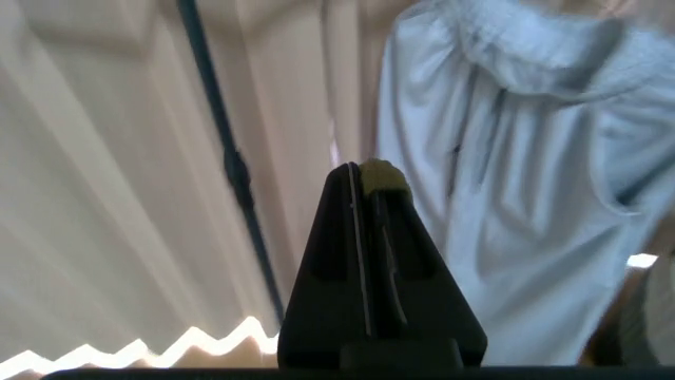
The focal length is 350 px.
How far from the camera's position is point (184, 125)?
64.2cm

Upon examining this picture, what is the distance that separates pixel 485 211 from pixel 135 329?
1016 mm

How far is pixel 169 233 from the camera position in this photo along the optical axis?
76.6 centimetres

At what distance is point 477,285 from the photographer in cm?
67.0

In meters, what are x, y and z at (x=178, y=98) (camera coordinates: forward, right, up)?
(0.589, -0.260, 0.154)

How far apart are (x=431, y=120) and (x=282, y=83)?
0.262 metres

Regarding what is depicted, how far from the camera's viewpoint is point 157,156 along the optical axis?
0.653 m

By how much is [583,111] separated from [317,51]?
36.4 cm

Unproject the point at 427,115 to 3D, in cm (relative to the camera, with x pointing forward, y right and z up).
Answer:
(56.5, 15.8, 12.0)

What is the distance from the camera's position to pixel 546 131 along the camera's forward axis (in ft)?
1.386

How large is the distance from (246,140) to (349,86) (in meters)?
0.234

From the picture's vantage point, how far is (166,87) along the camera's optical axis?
58.4 centimetres

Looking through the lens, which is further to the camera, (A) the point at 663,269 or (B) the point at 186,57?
(A) the point at 663,269

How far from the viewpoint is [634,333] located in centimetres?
80.3

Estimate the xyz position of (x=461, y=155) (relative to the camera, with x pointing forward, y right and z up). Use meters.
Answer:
(0.532, 0.201, 0.051)

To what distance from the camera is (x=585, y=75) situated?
0.372m

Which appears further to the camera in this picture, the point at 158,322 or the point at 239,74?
the point at 158,322

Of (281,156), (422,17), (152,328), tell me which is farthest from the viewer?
(152,328)

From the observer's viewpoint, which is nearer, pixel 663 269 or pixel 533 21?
pixel 533 21

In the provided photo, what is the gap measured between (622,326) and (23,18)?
1353 mm

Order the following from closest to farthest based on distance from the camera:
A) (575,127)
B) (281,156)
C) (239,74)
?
(575,127) → (239,74) → (281,156)

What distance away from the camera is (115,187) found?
66.0 cm

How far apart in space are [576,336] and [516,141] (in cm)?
30.9
